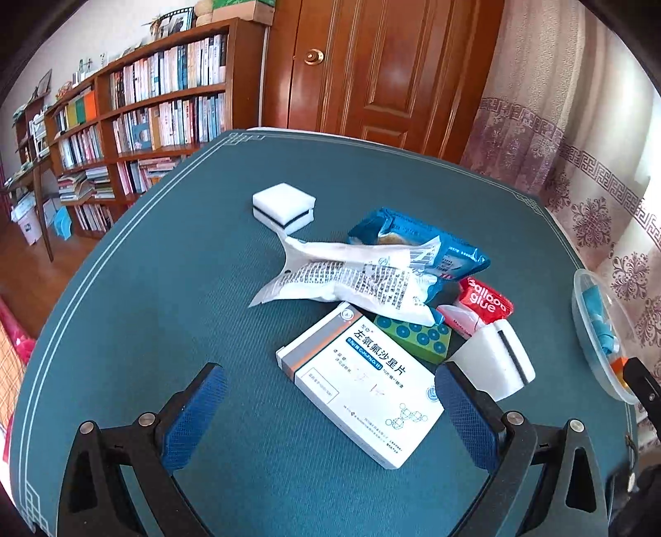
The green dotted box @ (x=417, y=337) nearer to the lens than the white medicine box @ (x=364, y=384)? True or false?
false
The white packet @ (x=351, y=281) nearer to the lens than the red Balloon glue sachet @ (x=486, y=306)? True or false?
true
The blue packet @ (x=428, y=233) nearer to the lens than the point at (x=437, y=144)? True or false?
true
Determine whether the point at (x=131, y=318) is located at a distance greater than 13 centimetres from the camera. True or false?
true
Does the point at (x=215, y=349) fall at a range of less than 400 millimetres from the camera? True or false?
true
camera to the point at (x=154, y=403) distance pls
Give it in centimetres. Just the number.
13
